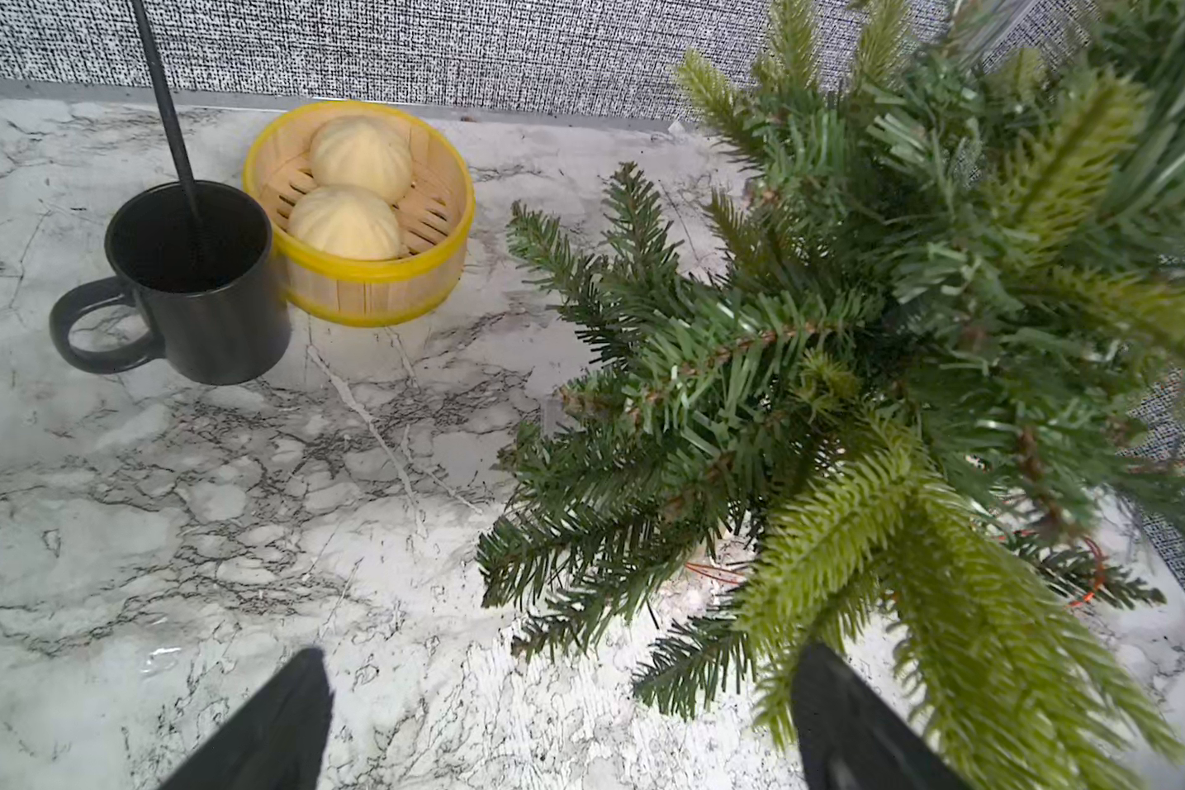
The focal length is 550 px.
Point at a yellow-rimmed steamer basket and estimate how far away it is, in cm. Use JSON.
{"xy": [348, 292], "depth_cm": 38.5}
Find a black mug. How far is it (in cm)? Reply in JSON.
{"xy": [206, 295], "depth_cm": 29.8}
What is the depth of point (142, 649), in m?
0.293
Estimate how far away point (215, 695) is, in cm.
29.3
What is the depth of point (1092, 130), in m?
0.109
